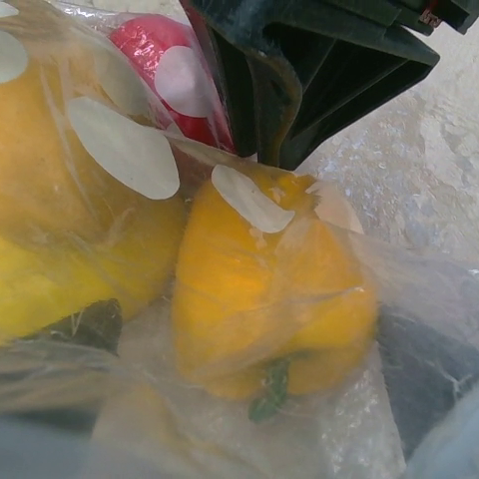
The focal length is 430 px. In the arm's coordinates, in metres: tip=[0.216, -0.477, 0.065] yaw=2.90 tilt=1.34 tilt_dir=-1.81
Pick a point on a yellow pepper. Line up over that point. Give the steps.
Yellow pepper: pixel (275, 299)
Going straight down, the gripper lands at: (246, 312)
Offset right in the picture ≈ 0.009 m
Offset up in the picture ≈ -0.009 m (measured in the arm's xy plane; from this camera angle, the point appears above the landing spot)
Picture right, in the arm's axes = (cos(yaw), sin(yaw)) = (cos(2.90), sin(2.90)) = (-0.971, 0.239)
Picture up, in the arm's axes = (-sin(yaw), cos(yaw)) = (-0.239, -0.971)
Move = offset right * picture right + offset up * picture up = 0.009 * (-0.971, 0.239) + (-0.009) * (-0.239, -0.971) = (-0.007, 0.011) m
Goal = tip + move = (0.216, -0.477) + (-0.007, 0.011) = (0.209, -0.466) m
Length of the move = sqrt((-0.007)^2 + 0.011^2) = 0.013 m
Lined up to begin with (within 0.02 m)? 0.013 < 0.02, so yes
